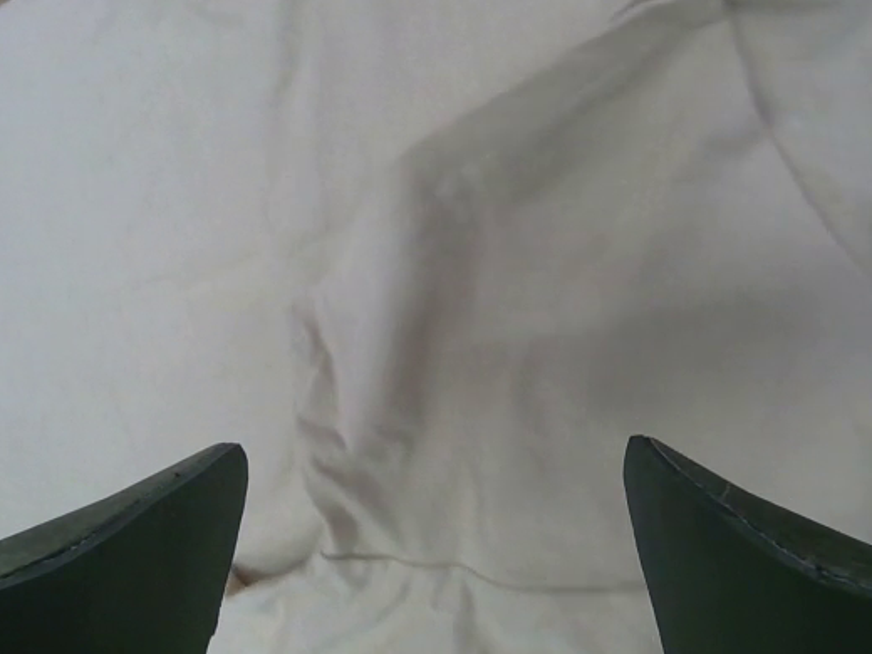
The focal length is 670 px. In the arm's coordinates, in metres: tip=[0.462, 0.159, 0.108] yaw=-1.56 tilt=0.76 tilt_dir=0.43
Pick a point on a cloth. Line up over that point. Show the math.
Cloth: at (425, 232)
Going straight down, the gripper lands at: (523, 387)
Offset right in the picture ≈ -0.033 m
Offset up in the picture ≈ 0.050 m
Picture right, in the arm's axes = (cos(yaw), sin(yaw)) = (cos(-1.56), sin(-1.56)) = (0.011, -1.000)
Picture up, in the arm's axes = (-sin(yaw), cos(yaw)) = (1.000, 0.011)
Move = offset right * picture right + offset up * picture up = -0.033 * (0.011, -1.000) + 0.050 * (1.000, 0.011) = (0.050, 0.034) m
Goal = tip + move = (0.462, 0.159) + (0.050, 0.034) = (0.512, 0.193) m
Length of the move = sqrt(0.050^2 + 0.034^2) = 0.060 m
Lined up before moving (within 0.02 m)? 0.060 >= 0.02, so no
